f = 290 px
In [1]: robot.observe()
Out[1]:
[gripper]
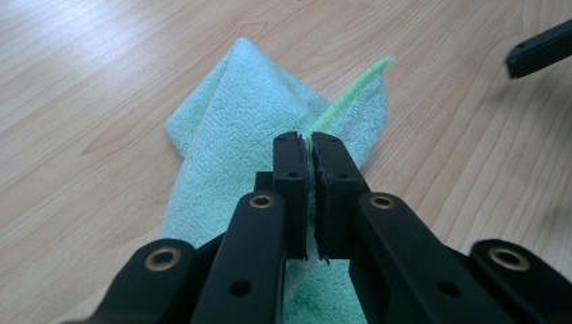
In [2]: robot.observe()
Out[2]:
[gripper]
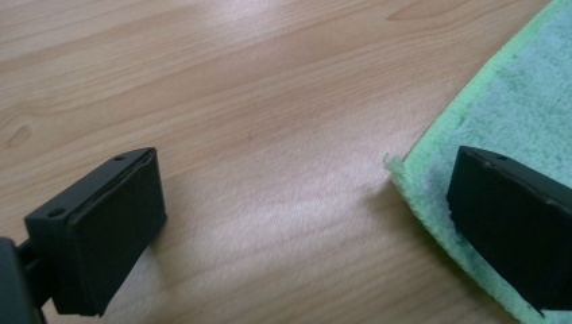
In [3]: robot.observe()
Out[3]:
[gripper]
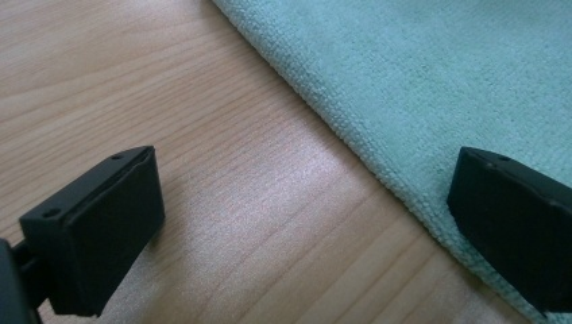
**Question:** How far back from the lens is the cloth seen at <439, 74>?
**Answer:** About 11 centimeters from the camera.

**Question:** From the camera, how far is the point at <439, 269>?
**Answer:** 9 centimeters.

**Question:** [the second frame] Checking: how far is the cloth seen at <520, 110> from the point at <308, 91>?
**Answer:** Approximately 7 centimeters.

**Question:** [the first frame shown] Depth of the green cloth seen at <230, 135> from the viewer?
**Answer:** That's 16 centimeters.

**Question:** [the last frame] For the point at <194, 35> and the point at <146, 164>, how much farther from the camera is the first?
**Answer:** Roughly 5 centimeters farther from the camera.

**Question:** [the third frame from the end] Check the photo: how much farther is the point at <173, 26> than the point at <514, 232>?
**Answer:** Close to 6 centimeters.

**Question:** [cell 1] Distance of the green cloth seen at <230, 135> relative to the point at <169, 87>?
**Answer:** They're about 7 centimeters apart.

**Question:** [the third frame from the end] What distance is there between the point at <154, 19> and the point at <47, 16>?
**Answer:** The distance is about 8 centimeters.

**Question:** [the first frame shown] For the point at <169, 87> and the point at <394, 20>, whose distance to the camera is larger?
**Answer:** The point at <394, 20> is the more distant one.

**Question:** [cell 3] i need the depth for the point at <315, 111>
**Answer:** I'd say 11 centimeters.

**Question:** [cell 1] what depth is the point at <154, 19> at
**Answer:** I'd estimate 22 centimeters.

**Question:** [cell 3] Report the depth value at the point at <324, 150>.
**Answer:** Its depth is about 11 centimeters.

